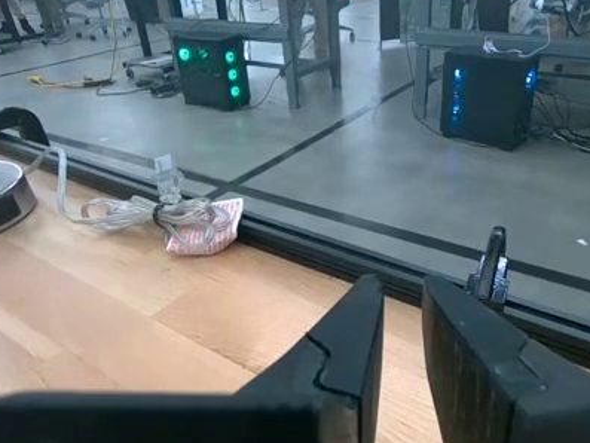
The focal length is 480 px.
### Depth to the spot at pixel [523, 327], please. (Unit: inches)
Roughly 11.5 in.

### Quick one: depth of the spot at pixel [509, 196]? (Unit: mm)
Roughly 1906 mm.

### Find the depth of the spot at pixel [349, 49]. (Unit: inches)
Roughly 166.7 in.

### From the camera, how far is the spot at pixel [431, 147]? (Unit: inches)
Roughly 94.3 in.

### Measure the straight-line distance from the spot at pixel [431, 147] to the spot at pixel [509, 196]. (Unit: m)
Roughly 0.590 m.

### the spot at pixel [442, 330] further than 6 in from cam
Nope.

